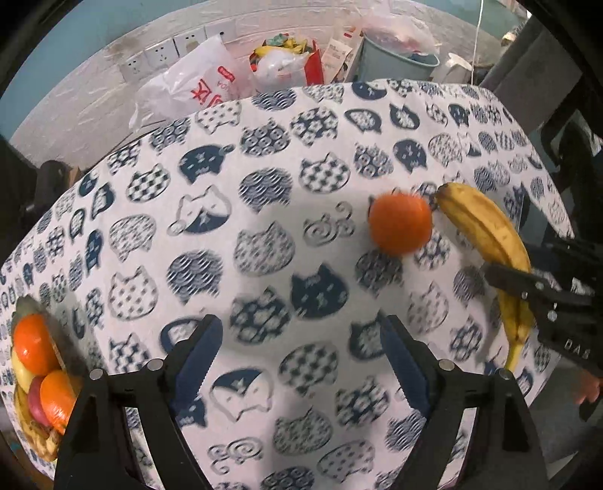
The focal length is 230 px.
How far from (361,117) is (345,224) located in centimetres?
11.0

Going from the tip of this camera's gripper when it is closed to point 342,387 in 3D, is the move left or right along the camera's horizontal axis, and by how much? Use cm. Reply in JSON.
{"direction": "right", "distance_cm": 3.0}

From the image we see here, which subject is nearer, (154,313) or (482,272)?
(154,313)

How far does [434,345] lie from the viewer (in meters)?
0.152

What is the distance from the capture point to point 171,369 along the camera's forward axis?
6.8 cm

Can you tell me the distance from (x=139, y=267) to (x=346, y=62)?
70.8 centimetres

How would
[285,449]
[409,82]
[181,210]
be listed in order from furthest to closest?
1. [409,82]
2. [181,210]
3. [285,449]

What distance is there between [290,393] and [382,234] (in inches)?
4.85

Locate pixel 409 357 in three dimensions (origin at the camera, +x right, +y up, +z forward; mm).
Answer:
(44, -41, 79)

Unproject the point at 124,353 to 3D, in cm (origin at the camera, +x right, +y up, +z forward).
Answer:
(-12.5, -7.0, 11.8)

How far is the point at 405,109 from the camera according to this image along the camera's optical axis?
0.630ft

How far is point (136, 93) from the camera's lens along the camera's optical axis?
354mm

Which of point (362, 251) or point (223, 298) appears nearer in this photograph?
point (223, 298)

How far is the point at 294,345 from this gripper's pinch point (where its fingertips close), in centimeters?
3.1

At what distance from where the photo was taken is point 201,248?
0.153 metres

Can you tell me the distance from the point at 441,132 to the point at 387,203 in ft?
0.505

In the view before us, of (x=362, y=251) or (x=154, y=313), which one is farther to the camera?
(x=362, y=251)

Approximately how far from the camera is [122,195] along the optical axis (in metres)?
0.149

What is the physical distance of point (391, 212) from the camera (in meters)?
0.136

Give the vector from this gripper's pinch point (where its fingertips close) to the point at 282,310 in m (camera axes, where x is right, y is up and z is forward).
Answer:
(-0.012, -0.003, 0.022)

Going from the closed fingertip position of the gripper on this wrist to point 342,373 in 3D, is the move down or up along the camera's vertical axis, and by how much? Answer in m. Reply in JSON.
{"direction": "down", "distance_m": 0.048}

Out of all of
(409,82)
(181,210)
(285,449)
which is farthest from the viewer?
(409,82)

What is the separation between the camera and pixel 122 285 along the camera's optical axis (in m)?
0.132

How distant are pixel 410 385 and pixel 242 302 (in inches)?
4.48

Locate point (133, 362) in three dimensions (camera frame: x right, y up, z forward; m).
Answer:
(-0.116, -0.076, 0.117)

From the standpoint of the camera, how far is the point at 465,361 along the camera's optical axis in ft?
0.476

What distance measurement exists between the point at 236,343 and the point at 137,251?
0.100 m
